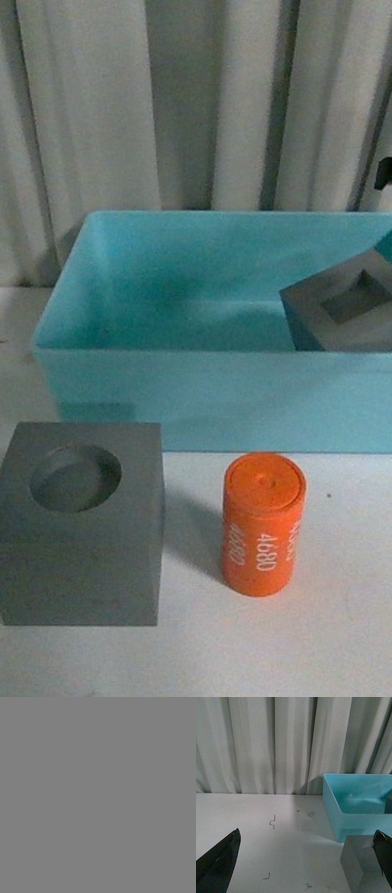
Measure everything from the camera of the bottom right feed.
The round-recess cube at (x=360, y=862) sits 23.5 centimeters from the gripper's fingertips.
